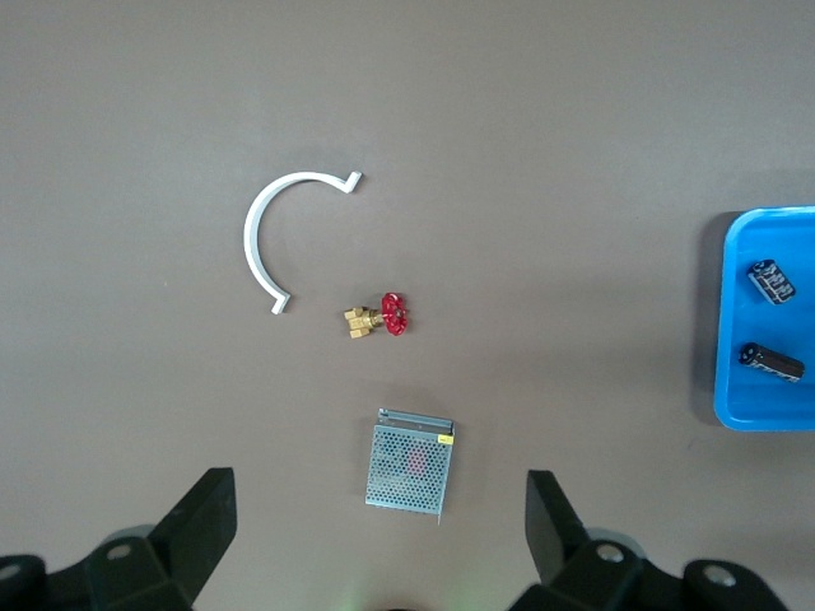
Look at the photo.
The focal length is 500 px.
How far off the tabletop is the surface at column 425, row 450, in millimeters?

33

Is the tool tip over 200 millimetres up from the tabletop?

yes

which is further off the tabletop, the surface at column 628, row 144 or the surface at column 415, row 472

surface at column 415, row 472

